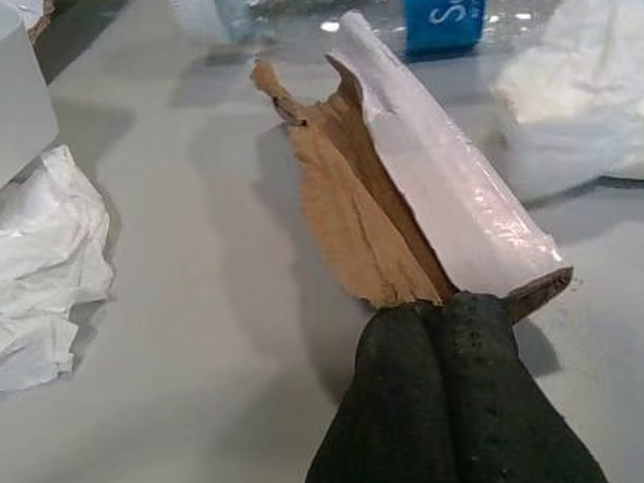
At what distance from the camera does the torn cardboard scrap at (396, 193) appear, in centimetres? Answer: That's 12.4 cm.
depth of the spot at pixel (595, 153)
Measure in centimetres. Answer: Looks like 12.0 cm.
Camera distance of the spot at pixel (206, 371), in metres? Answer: It's about 0.108 m away.
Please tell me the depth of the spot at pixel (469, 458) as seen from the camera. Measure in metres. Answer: Looks like 0.060 m.
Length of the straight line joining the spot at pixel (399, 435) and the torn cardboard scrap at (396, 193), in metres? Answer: approx 0.069 m
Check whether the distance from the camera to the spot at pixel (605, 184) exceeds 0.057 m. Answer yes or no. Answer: Yes
